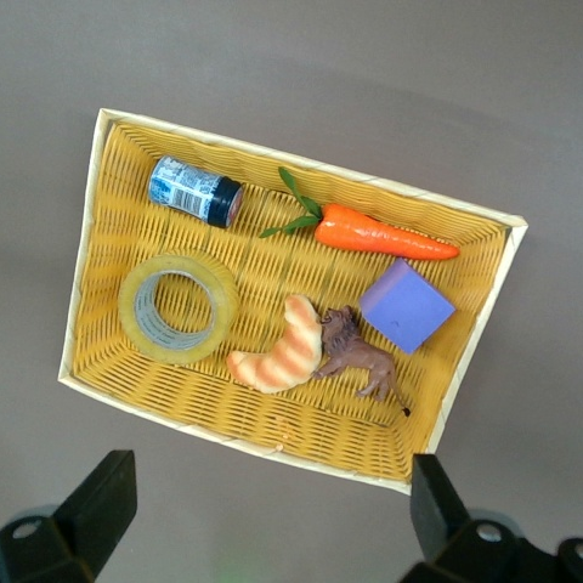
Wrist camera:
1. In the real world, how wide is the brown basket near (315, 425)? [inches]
Best guess: 15 inches.
